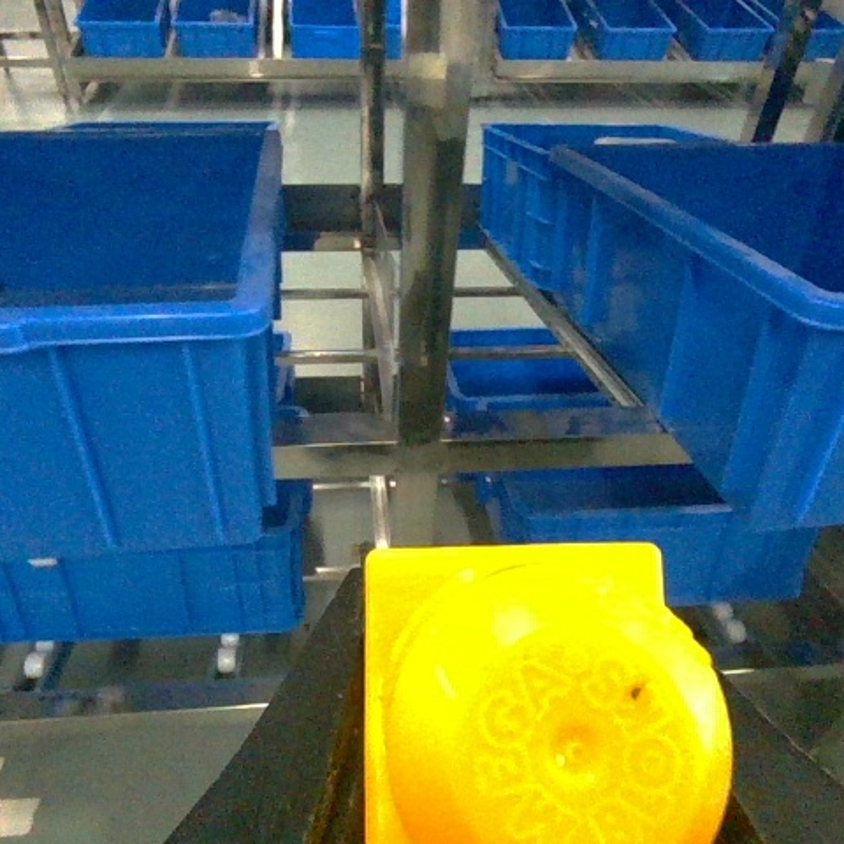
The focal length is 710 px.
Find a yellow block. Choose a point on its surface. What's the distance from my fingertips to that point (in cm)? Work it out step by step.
Where the fingertips would meet: pixel (477, 599), depth ≈ 10.0 cm
Yellow block: pixel (544, 705), depth ≈ 6.2 cm
Forward = object depth − fingertip depth = 6.2 − 10.0 = -3.8 cm
Right of the fingertips ≈ 0.3 cm
Down from the fingertips ≈ 0.1 cm
Total distance = √(forward² + right² + down²) = √((-3.8)² + 0.3² + 0.1²) = 3.8 cm
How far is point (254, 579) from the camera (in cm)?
88.7
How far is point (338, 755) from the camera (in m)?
0.068
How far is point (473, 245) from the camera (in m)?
1.259
